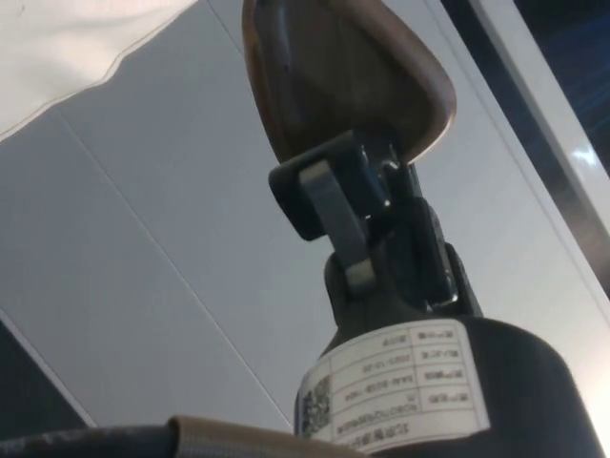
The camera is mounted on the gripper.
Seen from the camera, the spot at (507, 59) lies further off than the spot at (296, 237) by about 0.9 feet.
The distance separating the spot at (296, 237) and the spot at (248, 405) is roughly 1.5 feet.
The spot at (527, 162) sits 4.1 feet from the camera.
